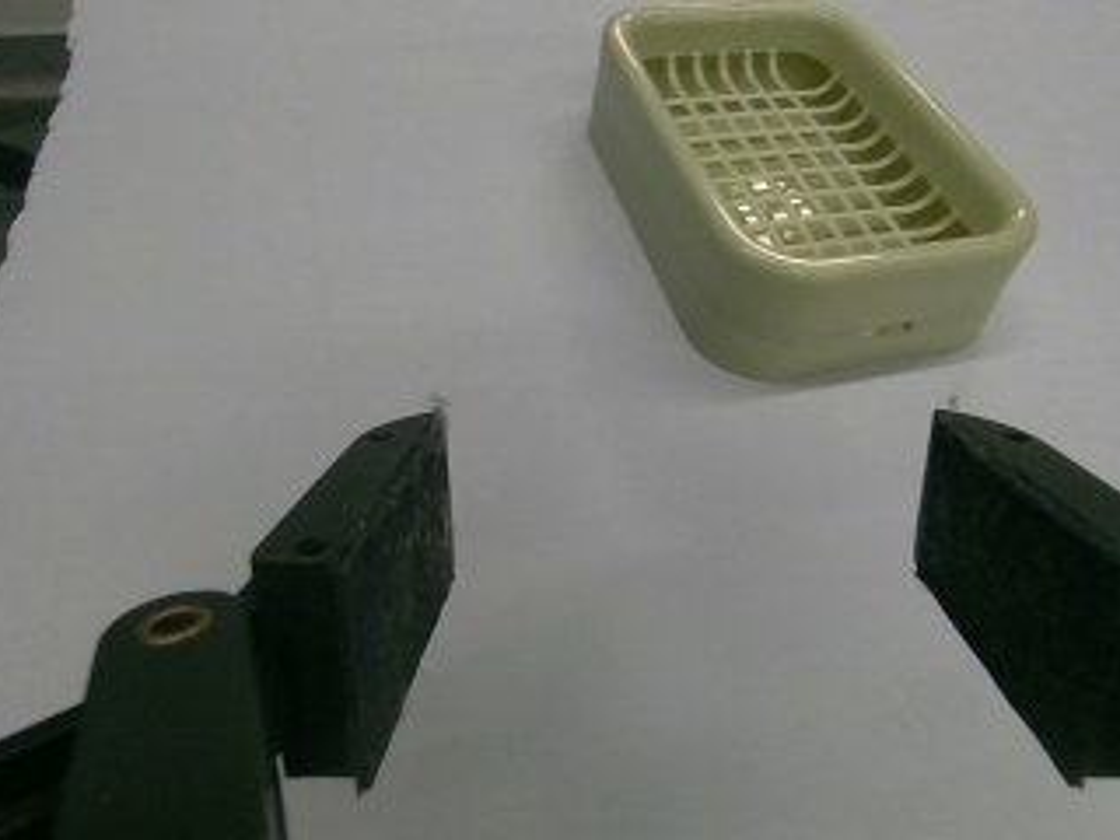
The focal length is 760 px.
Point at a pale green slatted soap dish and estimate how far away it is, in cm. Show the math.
Position in the image: (834, 222)
Edges: (644, 249), (938, 108)
Apparent size = sqrt((938 - 644)^2 + (249 - 108)^2) = 326 px
Real size ≈ 9.0 cm
Distance from the camera = focal length * real size / apparent size = 760 * 9.0 / 326 = 21.0 cm
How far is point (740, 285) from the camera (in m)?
0.168
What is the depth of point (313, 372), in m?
0.172
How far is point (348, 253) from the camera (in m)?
0.196
